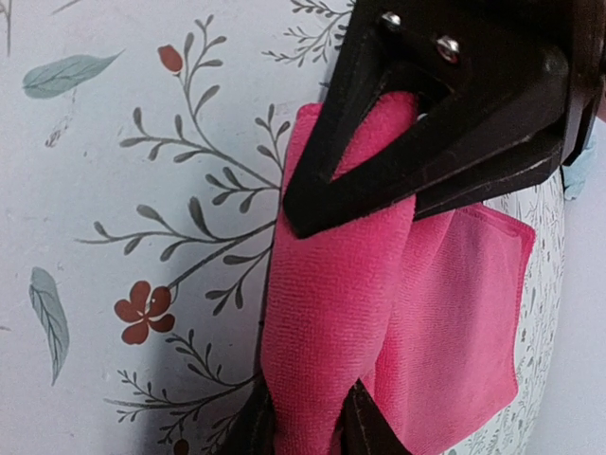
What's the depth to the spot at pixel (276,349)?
8.3cm
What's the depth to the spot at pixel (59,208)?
6.9cm
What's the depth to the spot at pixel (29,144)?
6.3cm
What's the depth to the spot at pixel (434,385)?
14.0cm
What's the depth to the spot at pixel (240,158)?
10.1cm
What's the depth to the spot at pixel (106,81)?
7.6cm
